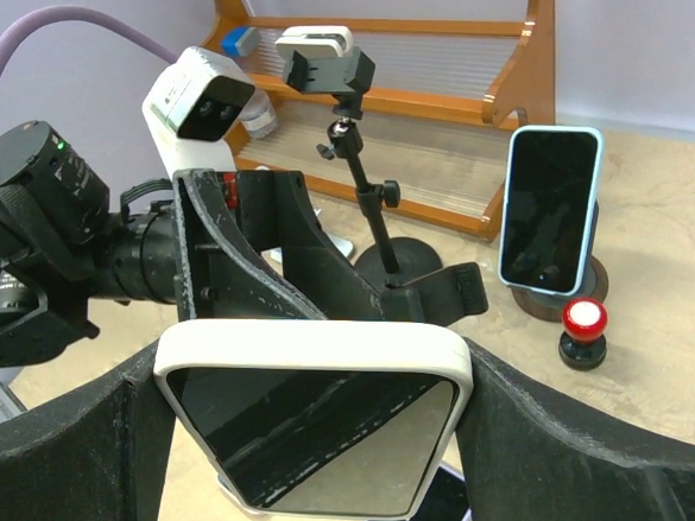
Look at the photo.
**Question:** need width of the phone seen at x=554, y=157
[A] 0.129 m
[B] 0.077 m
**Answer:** [B] 0.077 m

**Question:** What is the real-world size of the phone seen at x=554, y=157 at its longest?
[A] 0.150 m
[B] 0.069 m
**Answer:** [A] 0.150 m

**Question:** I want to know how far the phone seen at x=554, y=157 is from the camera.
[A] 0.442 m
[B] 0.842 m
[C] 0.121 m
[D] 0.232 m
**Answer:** [A] 0.442 m

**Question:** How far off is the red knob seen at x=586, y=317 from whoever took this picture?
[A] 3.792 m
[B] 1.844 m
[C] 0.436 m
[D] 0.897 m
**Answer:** [C] 0.436 m

